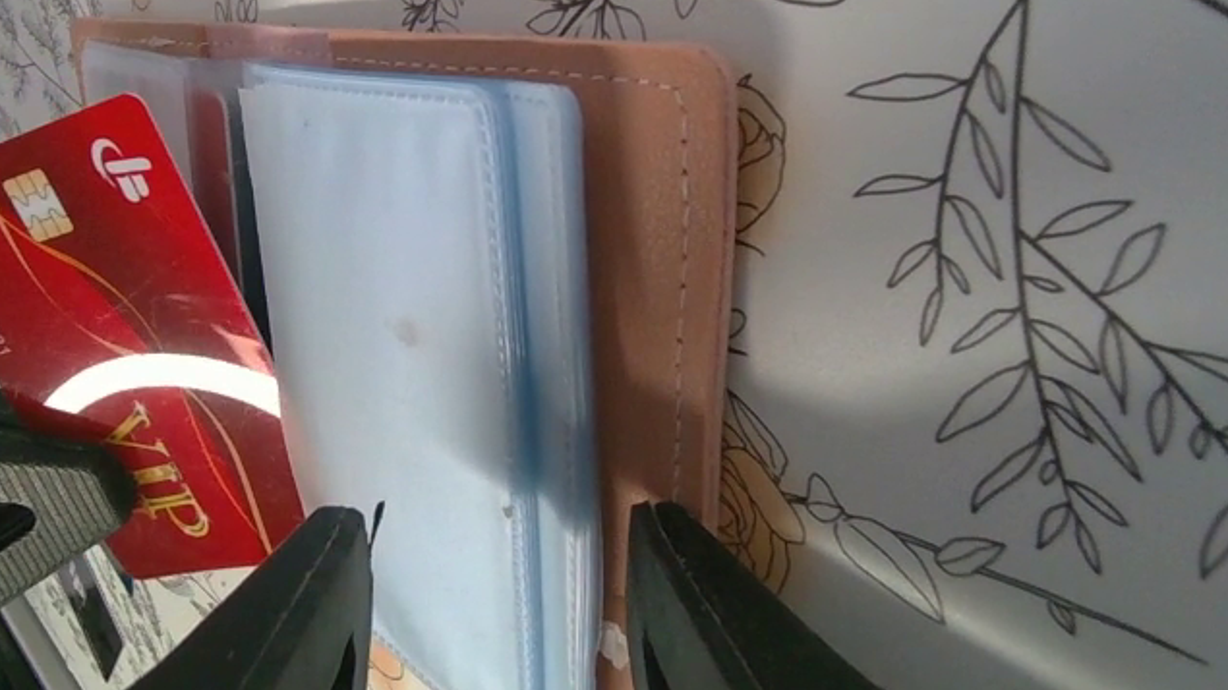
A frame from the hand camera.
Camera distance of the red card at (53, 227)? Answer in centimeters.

13.2 cm

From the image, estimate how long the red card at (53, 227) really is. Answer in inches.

3.3 in

